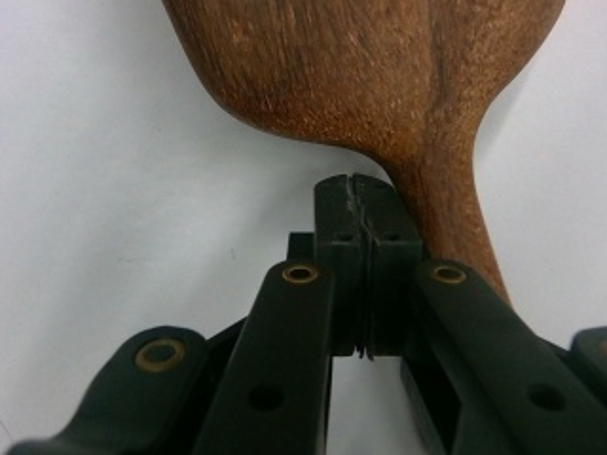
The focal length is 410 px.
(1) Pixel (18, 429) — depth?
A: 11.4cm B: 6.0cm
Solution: A
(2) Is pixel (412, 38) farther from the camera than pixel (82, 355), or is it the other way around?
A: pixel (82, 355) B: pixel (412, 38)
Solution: A
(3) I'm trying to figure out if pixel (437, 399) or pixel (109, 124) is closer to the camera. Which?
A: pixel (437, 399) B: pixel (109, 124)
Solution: A
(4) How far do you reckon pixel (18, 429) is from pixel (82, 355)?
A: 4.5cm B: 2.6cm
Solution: B
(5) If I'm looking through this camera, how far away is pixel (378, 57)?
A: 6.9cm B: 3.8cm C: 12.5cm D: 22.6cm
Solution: A
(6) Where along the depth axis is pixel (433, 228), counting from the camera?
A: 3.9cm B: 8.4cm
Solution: B
